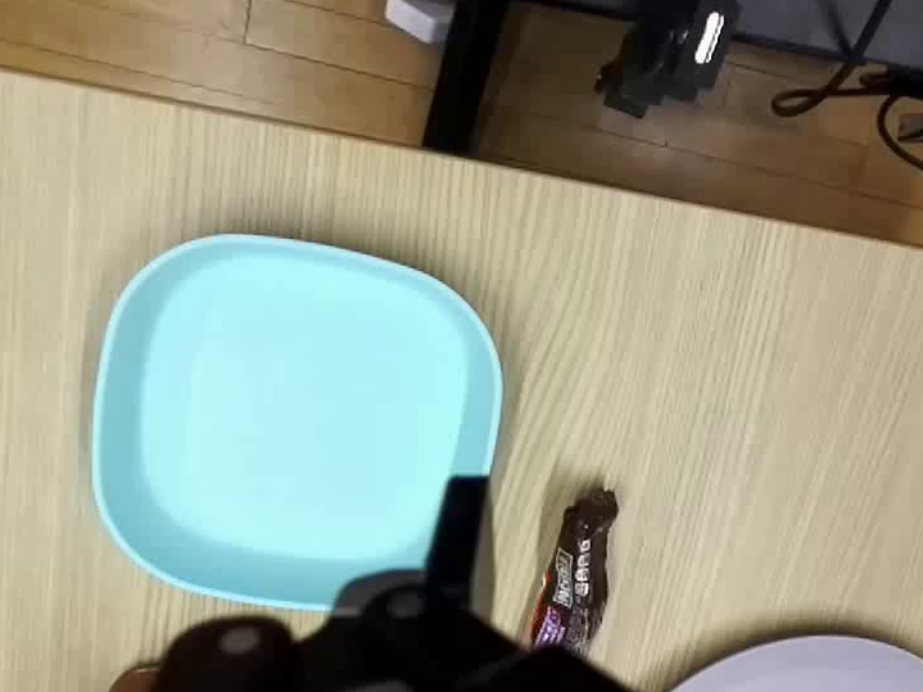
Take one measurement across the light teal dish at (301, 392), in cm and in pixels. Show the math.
True span ~ 18.8 cm
Edge pixels: (96, 392), (492, 458)
Span in pixels = sqrt((492 - 96)**2 + (458 - 392)**2) = 401 px
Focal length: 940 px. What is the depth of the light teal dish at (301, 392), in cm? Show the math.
Depth = focal length * true span / span in pixels = 940 * 18.8 / 401 = 44.1 cm
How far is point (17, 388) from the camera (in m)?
0.456
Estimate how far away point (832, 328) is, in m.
0.511
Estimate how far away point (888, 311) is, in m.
0.514
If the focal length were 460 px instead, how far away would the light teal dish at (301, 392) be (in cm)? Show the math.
Depth = focal length * true span / span in pixels = 460 * 18.8 / 401 = 21.6 cm
